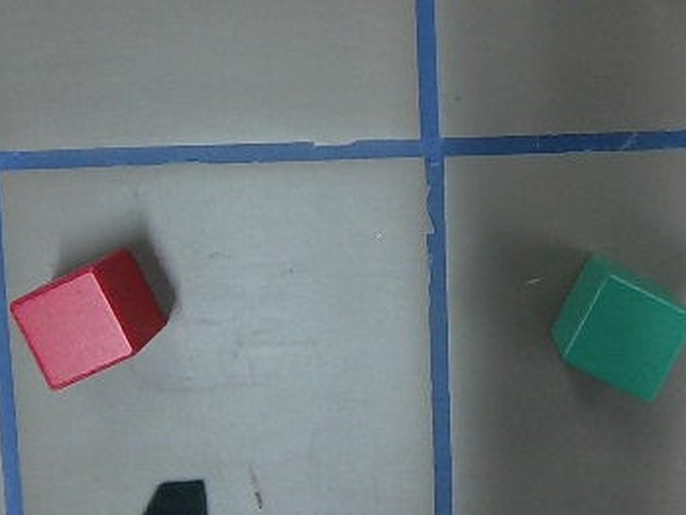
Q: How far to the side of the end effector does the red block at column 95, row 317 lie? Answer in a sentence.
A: It's 16.7 cm left.
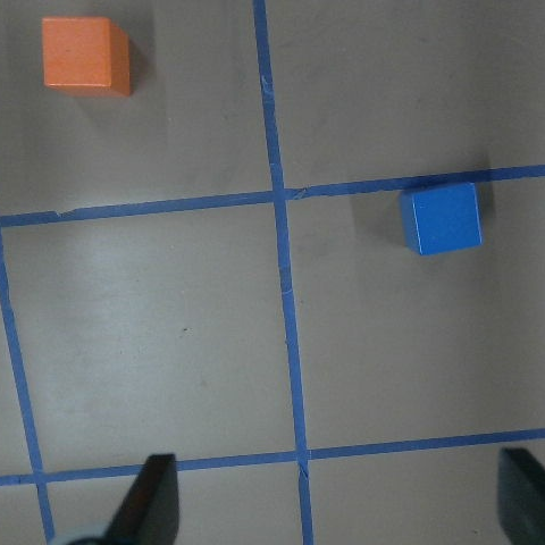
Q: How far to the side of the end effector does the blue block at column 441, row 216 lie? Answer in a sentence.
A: It's 9.9 cm right.
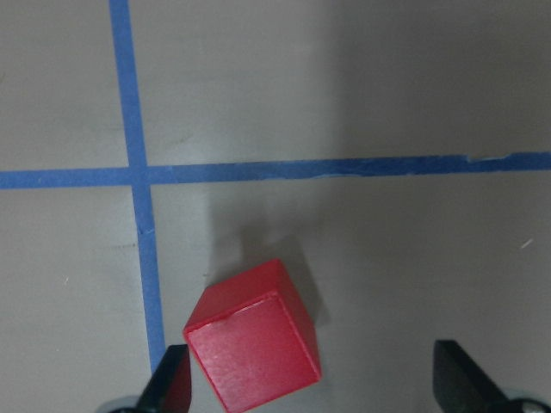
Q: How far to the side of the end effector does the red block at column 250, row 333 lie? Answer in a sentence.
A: It's 2.5 cm left.
